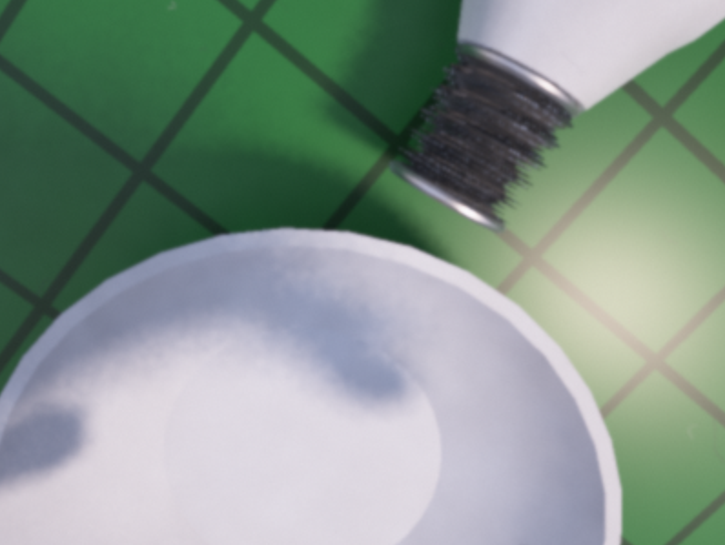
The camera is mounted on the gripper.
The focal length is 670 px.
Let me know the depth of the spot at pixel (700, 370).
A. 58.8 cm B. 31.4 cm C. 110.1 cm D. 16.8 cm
D
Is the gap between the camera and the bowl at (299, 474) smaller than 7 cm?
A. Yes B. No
B
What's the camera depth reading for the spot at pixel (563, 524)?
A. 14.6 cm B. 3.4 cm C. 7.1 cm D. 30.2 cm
A
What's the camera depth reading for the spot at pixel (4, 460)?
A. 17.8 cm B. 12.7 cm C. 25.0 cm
B
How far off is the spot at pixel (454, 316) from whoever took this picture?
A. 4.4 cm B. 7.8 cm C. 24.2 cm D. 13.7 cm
D
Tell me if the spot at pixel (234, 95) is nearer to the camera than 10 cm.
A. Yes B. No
B
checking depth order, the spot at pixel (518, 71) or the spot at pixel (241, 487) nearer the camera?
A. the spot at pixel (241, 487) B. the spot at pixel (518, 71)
B
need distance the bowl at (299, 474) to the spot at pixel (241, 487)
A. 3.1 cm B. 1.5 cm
B
